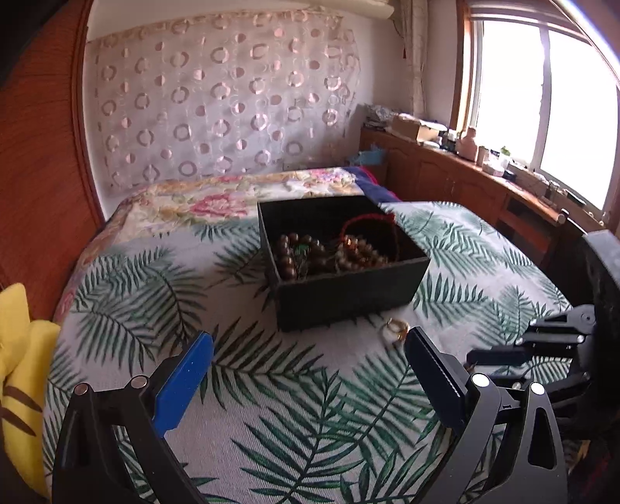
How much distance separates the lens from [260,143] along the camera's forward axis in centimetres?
181.8

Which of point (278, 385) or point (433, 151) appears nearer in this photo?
point (278, 385)

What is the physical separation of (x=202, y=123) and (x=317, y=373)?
201.9 cm

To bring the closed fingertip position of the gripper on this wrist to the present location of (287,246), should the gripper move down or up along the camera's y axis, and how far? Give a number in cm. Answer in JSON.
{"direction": "up", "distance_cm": 5.1}

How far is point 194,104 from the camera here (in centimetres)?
140.6

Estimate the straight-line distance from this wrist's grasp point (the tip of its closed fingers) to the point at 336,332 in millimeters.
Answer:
69

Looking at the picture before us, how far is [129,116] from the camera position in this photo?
121.1 centimetres

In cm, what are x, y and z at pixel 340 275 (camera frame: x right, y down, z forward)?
(2.1, 0.8, 16.2)

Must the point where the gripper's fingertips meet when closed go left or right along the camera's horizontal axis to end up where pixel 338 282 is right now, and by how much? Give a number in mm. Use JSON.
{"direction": "right", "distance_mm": 20}

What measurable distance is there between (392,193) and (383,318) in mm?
1160

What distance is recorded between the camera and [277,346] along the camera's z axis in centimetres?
17.9

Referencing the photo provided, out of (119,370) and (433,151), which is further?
(433,151)

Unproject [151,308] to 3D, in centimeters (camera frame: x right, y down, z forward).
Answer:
(-15.6, 4.3, 19.5)

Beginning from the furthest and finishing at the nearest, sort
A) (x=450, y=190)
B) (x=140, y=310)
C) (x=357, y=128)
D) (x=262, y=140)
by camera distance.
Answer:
(x=357, y=128) → (x=262, y=140) → (x=450, y=190) → (x=140, y=310)

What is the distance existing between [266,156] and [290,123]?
0.37m

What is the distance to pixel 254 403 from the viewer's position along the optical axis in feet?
0.46

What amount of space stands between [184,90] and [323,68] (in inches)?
45.68

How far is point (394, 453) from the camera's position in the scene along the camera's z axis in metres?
0.11

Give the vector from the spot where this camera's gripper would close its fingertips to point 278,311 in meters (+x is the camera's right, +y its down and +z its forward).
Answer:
(-0.023, 0.001, 0.047)

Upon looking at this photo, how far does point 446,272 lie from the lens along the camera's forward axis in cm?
25.8

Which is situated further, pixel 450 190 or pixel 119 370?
pixel 450 190

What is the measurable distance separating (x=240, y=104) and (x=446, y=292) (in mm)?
1994

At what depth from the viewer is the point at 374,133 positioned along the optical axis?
6.048 ft

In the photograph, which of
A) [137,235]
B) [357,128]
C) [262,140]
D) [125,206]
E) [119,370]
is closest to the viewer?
[119,370]

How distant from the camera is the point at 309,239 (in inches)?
9.48

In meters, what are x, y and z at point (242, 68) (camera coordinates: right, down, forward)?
(-0.528, -1.546, 1.351)

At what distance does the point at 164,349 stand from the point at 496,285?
379 millimetres
